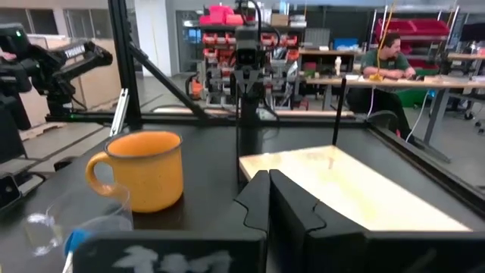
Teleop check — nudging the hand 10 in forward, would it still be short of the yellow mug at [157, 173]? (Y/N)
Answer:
N
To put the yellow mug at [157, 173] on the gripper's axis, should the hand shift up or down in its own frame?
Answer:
Down
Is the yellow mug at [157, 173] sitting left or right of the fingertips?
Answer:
Left
